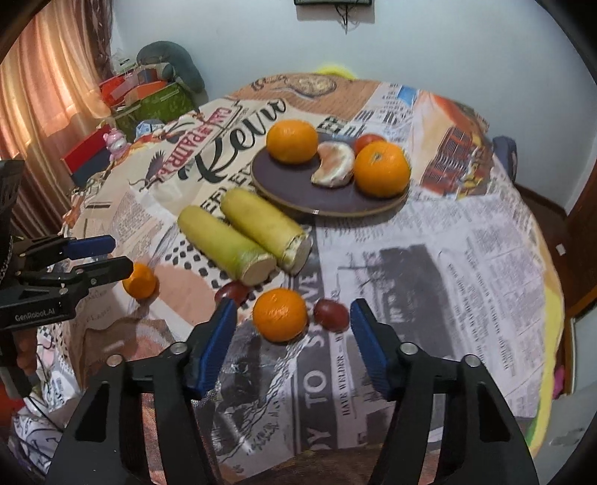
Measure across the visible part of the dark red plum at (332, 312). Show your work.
Actual span ≈ 2.2 cm
Opposite edges: (326, 330), (337, 301)
Span in the image = √((337 - 326)² + (330 - 301)²) = 31 px
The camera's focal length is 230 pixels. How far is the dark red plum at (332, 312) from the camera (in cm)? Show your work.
Distance from the camera = focal length · actual span / span in the image = 230 · 2.2 / 31 = 16.3 cm
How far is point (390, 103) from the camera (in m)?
0.406
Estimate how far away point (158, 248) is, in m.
0.225
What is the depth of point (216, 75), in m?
1.159
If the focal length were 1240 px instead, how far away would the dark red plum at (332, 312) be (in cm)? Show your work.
Distance from the camera = focal length · actual span / span in the image = 1240 · 2.2 / 31 = 88.0 cm
